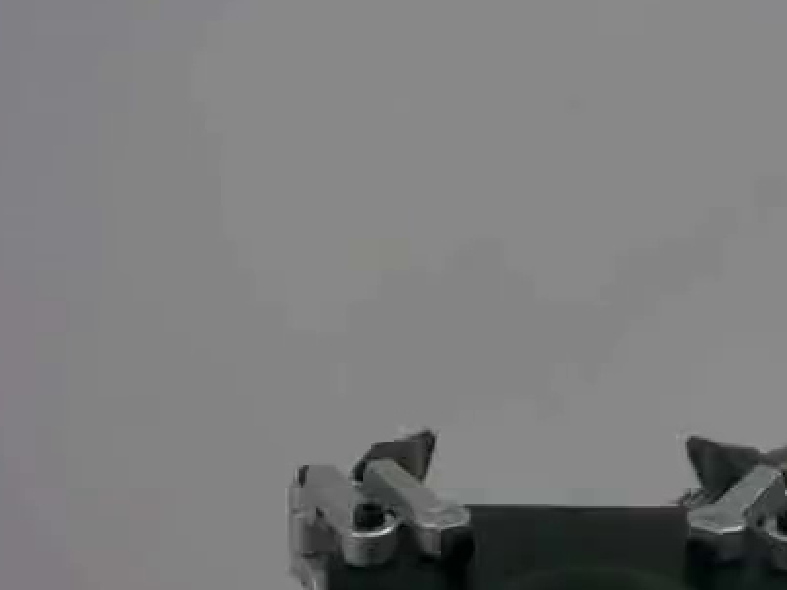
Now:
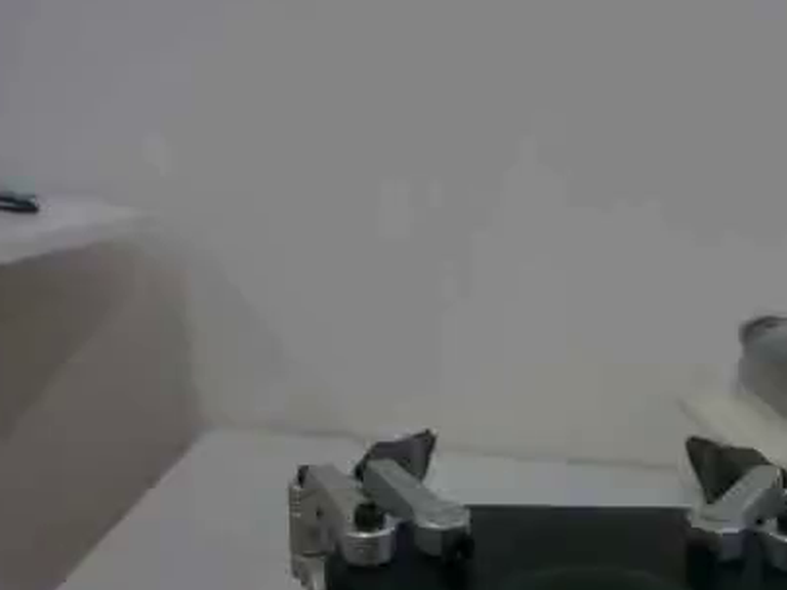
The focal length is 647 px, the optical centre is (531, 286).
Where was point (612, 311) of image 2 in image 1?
[516, 493]
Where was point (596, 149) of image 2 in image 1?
[433, 342]
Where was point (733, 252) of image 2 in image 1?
[614, 385]
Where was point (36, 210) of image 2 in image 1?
out of view
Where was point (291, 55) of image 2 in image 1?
[58, 377]
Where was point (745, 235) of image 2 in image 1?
[619, 364]
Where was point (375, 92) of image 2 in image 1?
[170, 378]
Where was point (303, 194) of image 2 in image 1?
[131, 513]
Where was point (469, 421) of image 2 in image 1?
out of view
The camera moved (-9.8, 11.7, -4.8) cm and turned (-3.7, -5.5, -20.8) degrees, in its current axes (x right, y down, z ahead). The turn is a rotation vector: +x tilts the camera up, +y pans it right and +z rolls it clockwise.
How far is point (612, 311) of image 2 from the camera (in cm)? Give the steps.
Match in image 1: (516, 493)
Lens distortion: small
With the camera's turn undone = (516, 493) rotated by (3.7, 5.5, 20.8) degrees = (513, 441)
Shift in y = 441 - 311 = 130 px
Pixels from centre = 441 - 286 = 155 px
Depth = (focal length * move down - pixels from centre * move ahead) / shift = (647 * 11.7 - 155 * (-4.8)) / 130 = (7569.9 - (-744)) / 130 = 8313.9 / 130 = 64.0 cm
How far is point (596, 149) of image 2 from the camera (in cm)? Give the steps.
Match in image 1: (433, 342)
Lens distortion: small
With the camera's turn undone = (433, 342) rotated by (3.7, 5.5, 20.8) degrees = (489, 274)
Shift in y = 274 - 149 = 125 px
Pixels from centre = 274 - 286 = -12 px
Depth = (focal length * move down - pixels from centre * move ahead) / shift = (647 * 11.7 - (-12) * (-4.8)) / 125 = (7569.9 - 57.6) / 125 = 7512.3 / 125 = 60.1 cm
